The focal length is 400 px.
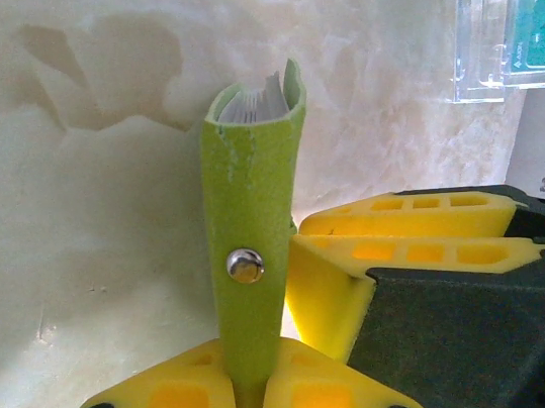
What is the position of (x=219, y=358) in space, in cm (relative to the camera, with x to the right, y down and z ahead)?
(-1.1, 3.1, 7.9)

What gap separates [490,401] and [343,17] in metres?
0.142

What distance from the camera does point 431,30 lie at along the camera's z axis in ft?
0.781

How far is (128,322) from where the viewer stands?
0.108 m

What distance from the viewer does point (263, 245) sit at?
62mm

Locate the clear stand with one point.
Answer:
(485, 43)

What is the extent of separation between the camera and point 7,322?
82mm

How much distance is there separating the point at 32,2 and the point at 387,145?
185mm

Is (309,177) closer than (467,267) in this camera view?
No

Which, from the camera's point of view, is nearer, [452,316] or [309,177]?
[452,316]

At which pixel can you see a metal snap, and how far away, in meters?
(245,266), 0.061 meters

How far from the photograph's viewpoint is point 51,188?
0.084 metres

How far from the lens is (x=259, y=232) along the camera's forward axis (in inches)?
2.40

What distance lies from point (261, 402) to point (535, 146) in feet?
2.178

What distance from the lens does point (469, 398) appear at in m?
0.083

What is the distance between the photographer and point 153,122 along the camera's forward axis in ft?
0.335

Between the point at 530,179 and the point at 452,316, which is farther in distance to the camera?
the point at 530,179

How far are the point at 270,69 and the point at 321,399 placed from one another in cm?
10.3

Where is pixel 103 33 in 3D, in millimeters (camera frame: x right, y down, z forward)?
(-38, -38, 87)
